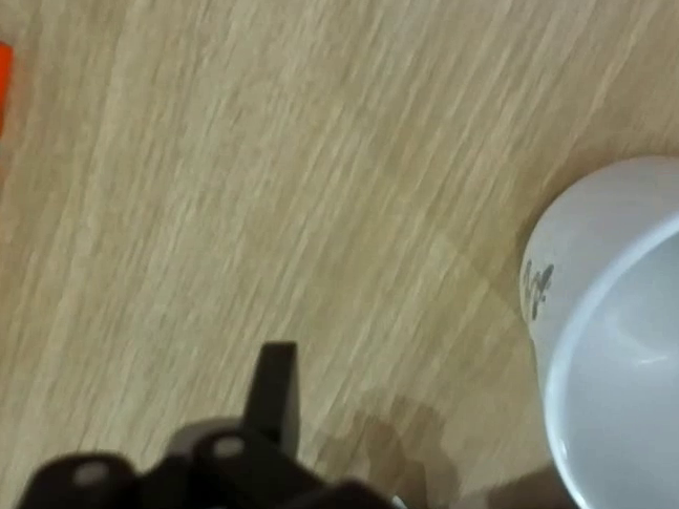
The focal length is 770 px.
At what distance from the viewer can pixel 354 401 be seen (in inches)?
10.07

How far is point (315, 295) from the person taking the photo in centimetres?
24.6

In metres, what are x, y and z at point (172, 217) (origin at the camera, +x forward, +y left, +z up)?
(0.241, 0.052, 0.011)

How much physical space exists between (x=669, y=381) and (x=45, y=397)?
204 millimetres

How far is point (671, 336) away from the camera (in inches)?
9.43

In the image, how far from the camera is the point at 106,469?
0.353ft

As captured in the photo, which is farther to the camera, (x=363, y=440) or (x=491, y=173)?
(x=363, y=440)

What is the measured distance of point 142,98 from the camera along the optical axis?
0.23 m

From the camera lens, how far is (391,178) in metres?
0.23

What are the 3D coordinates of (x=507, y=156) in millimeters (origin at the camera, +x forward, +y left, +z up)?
(230, -50, 29)

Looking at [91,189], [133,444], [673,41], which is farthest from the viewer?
[133,444]

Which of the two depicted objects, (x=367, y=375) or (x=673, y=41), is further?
(x=367, y=375)

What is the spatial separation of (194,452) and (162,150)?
0.458 feet

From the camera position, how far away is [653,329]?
0.24 meters

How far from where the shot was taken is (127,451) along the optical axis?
0.27 meters

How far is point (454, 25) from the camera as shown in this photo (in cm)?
22.1

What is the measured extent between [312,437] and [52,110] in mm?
132

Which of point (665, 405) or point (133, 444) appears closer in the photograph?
point (665, 405)

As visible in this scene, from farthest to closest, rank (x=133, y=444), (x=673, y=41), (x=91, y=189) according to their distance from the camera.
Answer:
(x=133, y=444)
(x=91, y=189)
(x=673, y=41)

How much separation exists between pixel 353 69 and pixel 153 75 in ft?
0.19

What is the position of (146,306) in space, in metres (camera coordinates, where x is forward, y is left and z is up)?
(0.250, 0.062, -0.017)

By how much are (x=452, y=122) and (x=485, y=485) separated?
0.409 feet

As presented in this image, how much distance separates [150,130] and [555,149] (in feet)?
0.40
